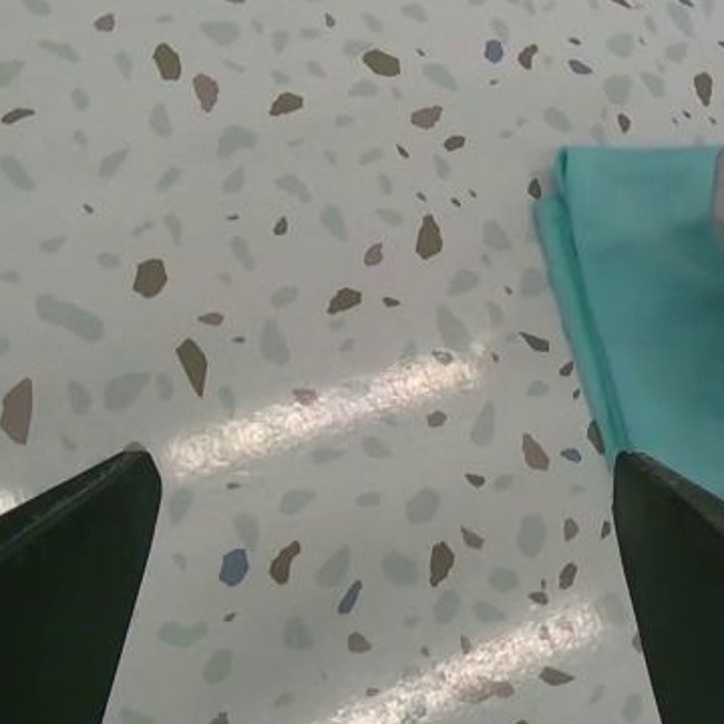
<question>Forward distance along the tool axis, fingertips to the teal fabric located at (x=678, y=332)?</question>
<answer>215 mm forward.</answer>
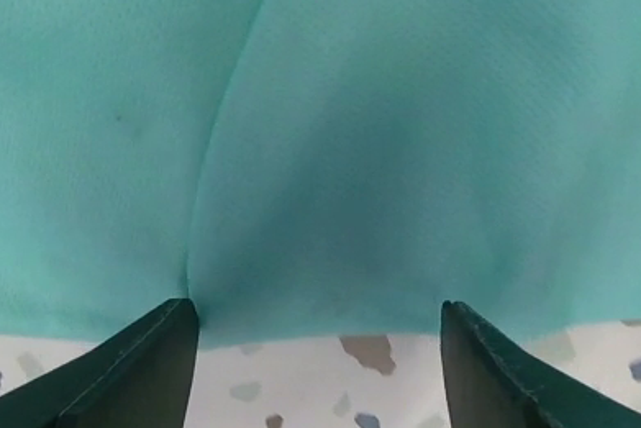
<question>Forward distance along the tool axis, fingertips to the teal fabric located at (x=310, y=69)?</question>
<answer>25 mm forward.</answer>
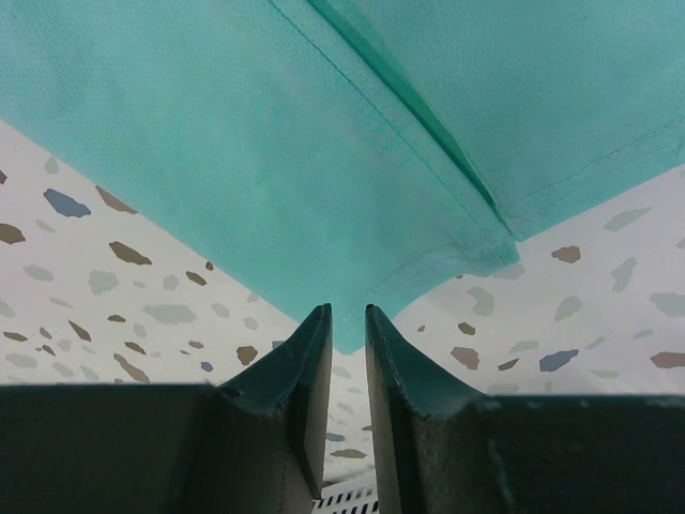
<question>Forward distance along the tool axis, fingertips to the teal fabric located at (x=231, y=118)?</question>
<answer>45 mm forward.</answer>
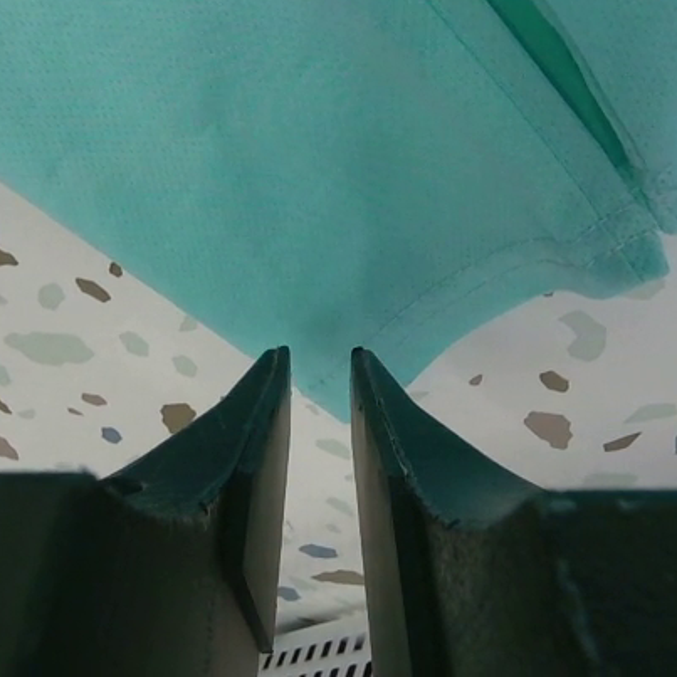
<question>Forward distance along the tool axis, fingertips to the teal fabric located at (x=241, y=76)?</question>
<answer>34 mm forward.</answer>
